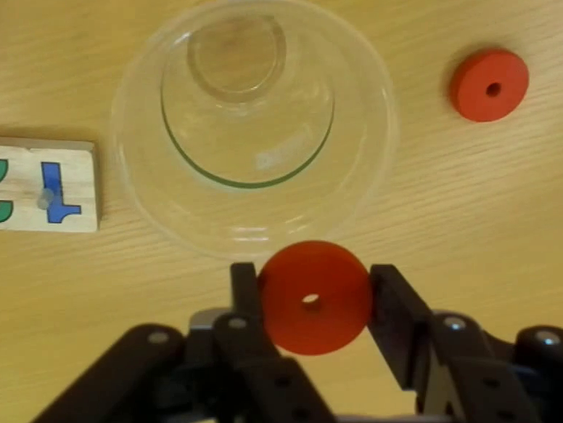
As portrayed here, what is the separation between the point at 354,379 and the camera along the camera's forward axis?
414mm

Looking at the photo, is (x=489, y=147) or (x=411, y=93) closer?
(x=411, y=93)

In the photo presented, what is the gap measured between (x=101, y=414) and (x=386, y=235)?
27.2 centimetres

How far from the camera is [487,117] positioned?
0.964ft

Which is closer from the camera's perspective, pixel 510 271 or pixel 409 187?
pixel 409 187

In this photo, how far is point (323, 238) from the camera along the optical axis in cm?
33.8

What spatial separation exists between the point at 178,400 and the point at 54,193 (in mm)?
208

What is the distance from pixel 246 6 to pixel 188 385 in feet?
0.65

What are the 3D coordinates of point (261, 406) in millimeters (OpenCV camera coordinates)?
(-3, 33, 89)

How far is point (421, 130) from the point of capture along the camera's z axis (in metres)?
0.31

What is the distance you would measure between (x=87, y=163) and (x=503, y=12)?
0.733ft

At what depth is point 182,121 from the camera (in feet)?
0.94

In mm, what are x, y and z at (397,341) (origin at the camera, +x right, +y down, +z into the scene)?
(31, 35, 147)

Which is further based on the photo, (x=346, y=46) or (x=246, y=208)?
(x=246, y=208)

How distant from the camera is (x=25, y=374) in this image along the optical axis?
376 millimetres

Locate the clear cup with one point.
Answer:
(252, 182)

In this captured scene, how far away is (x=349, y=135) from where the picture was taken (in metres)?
0.30

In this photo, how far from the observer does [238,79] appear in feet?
0.91

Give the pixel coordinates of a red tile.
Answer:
(325, 278)
